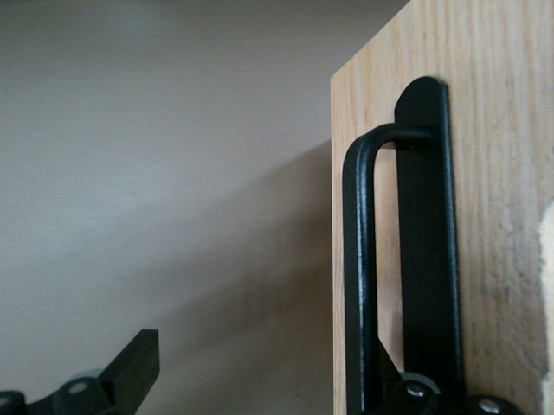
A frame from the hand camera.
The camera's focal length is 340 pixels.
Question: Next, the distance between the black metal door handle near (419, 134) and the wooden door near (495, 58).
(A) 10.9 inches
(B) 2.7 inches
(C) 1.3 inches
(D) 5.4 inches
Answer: C

